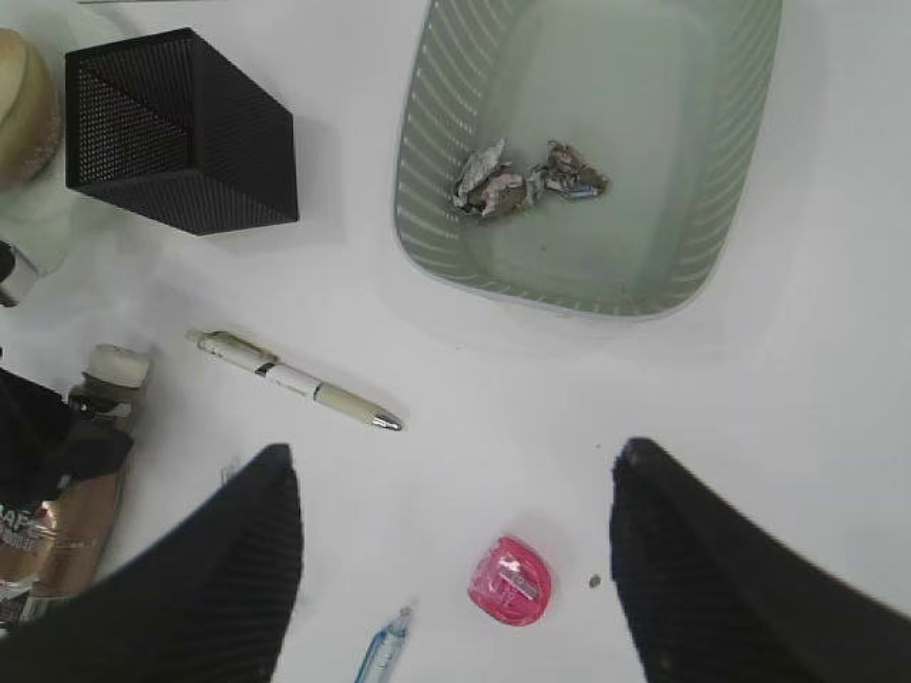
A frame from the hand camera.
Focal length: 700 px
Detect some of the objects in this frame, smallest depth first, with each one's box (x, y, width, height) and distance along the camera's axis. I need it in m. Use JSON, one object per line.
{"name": "blue pen", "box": [356, 606, 55, 77], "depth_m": 0.386}
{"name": "green plastic bin", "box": [394, 0, 389, 317], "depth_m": 0.391}
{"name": "black box", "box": [65, 28, 234, 207], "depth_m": 0.426}
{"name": "white pen", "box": [186, 330, 218, 101], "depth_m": 0.427}
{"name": "beige round container", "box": [0, 28, 61, 163], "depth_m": 0.440}

